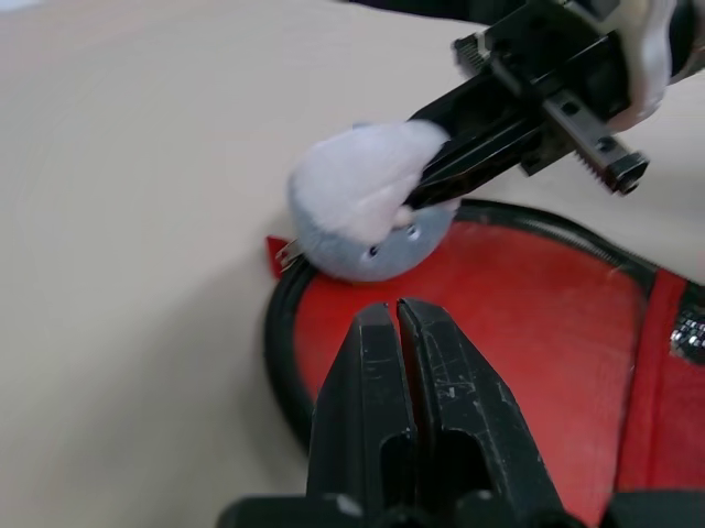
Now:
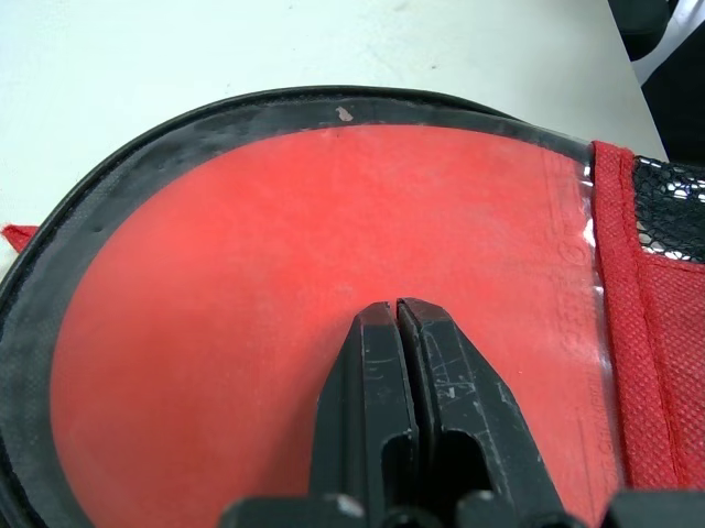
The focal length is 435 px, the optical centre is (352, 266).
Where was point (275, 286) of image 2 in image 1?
hidden
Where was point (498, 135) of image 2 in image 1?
[583, 261]
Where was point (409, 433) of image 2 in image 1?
on the gripper
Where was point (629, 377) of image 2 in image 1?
[634, 436]
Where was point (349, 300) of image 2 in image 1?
hidden
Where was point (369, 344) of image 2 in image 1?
on the gripper
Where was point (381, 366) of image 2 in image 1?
on the gripper
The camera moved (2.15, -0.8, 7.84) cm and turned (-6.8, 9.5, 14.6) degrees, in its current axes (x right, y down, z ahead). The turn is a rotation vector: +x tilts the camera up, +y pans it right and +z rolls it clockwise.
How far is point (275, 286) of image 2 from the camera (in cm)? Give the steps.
Match in image 1: hidden, so can't triangulate
Depth by eye ≈ 11.1 cm
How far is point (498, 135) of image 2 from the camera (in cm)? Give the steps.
Match in image 1: (583, 261)
Lens distortion: small
With the camera's turn undone = (583, 261) rotated by (6.8, -9.5, -14.6) degrees = (486, 165)
Parallax in y = 165 - 135 = 30 px
Pixels from centre = 165 - 266 = -101 px
Depth = (focal length · move down - pixels from centre · move ahead) / parallax = (435 · (-0.8) - (-101) · 7.84) / 30 = (-348 - (-791.84)) / 30 = 443.84 / 30 = 14.8 cm
